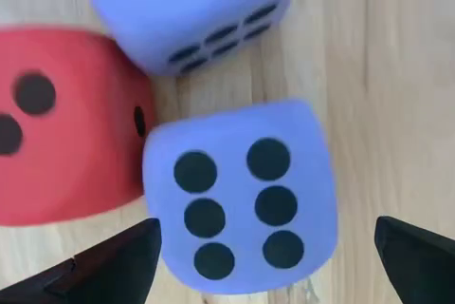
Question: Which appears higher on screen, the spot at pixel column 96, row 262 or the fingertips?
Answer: The fingertips

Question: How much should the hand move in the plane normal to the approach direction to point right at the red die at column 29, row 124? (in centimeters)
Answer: Left: 8.9 centimeters / up: 3.4 centimeters

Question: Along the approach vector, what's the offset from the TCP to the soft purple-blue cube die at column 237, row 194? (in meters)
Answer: Around 0.017 meters

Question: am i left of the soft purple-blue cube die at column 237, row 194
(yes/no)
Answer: No

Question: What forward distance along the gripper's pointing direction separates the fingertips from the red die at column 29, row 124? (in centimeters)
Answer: Around 1.7 centimeters

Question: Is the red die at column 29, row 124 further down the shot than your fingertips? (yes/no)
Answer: No

